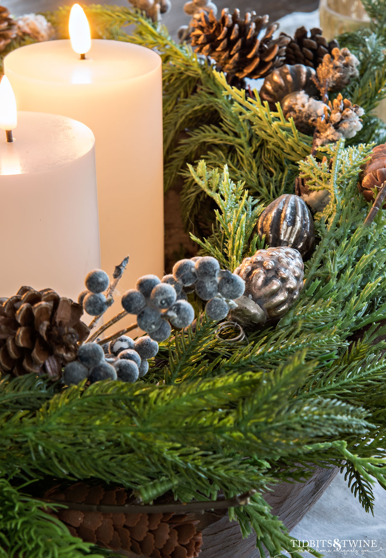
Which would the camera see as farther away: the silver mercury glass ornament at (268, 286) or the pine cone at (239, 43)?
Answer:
The more distant is the pine cone.
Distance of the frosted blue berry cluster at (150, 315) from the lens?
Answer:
That's 0.324 meters.
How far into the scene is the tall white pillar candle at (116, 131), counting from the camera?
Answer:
About 0.478 meters from the camera.
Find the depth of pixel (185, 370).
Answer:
Maybe 0.370 meters.
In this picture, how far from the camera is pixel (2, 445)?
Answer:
The depth is 0.322 meters.
